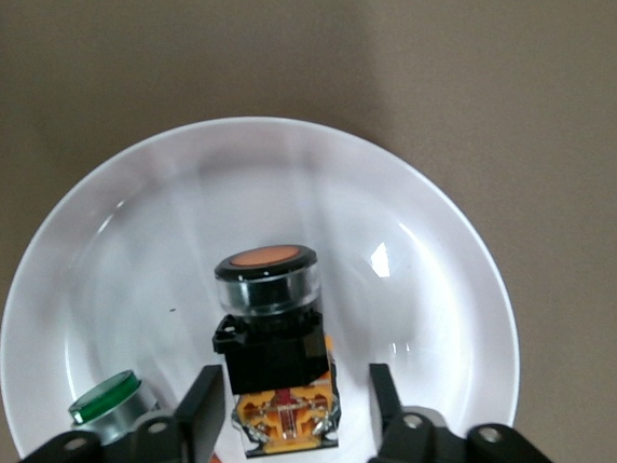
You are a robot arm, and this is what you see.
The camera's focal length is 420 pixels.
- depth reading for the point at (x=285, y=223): 153 mm.
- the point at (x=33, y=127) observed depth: 158 mm.
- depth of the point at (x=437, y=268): 152 mm.
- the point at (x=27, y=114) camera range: 158 mm.
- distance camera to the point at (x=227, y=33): 151 mm.
